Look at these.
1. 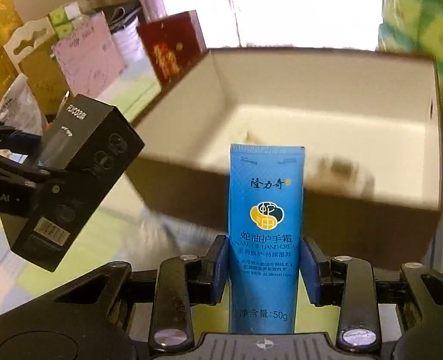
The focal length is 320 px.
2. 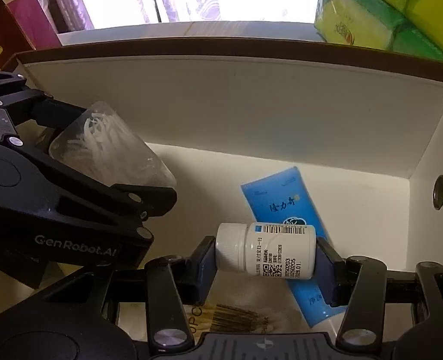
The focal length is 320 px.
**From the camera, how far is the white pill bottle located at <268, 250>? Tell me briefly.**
The camera is 123 millimetres from the white pill bottle located at <268, 250>.

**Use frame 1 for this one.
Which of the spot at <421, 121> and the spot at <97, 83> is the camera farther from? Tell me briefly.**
That's the spot at <97, 83>.

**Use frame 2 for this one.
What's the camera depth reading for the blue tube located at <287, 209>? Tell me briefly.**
About 221 millimetres from the camera.

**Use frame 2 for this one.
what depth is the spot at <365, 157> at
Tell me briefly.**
209 millimetres, roughly.

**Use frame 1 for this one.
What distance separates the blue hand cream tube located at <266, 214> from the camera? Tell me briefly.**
It's about 123 millimetres away.

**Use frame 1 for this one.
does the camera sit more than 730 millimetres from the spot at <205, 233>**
nope

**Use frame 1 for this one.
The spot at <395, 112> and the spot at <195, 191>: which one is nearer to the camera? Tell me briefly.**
The spot at <195, 191> sits closer.

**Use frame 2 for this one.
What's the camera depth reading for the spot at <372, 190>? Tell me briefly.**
I'd estimate 217 millimetres.

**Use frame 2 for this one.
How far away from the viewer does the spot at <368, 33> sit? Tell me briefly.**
About 233 millimetres from the camera.

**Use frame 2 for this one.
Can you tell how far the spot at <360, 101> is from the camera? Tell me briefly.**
Roughly 167 millimetres.

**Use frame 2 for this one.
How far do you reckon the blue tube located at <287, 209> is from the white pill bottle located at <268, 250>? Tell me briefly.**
Estimated: 102 millimetres.

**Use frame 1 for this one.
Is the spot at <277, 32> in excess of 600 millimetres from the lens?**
yep

